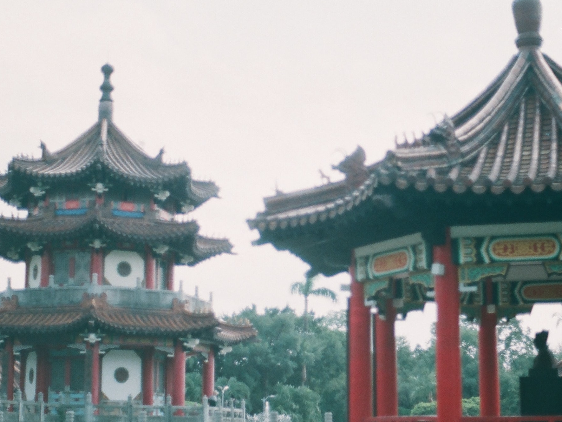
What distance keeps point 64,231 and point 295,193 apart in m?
28.2

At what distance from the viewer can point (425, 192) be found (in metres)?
11.0

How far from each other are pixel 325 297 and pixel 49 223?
35157 millimetres

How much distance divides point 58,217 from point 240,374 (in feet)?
103

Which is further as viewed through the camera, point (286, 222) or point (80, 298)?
point (80, 298)

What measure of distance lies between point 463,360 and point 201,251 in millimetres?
34659

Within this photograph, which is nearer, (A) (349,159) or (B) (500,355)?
(A) (349,159)

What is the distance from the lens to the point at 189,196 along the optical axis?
146 feet

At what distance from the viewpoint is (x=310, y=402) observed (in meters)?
64.9

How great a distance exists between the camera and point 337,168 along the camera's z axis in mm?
13324

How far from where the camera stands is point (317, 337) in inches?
2995

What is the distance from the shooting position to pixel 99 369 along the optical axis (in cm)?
3955

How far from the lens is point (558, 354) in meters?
78.6

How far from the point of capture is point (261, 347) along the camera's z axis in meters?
70.3

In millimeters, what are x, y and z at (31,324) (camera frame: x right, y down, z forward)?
(-10152, 4643, 38442)

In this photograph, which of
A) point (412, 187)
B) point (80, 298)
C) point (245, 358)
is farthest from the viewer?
point (245, 358)

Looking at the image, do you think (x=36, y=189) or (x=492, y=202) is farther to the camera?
(x=36, y=189)

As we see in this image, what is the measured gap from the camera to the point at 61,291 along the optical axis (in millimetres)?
40040

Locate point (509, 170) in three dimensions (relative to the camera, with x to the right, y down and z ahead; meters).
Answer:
(2.81, -0.49, 11.38)

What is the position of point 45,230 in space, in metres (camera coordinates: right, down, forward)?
(-10.10, 0.85, 40.50)

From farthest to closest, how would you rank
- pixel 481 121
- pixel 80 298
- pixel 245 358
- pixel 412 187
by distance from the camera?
pixel 245 358 → pixel 80 298 → pixel 481 121 → pixel 412 187

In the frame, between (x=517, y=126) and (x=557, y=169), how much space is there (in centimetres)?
159

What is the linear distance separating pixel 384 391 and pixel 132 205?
3036 cm
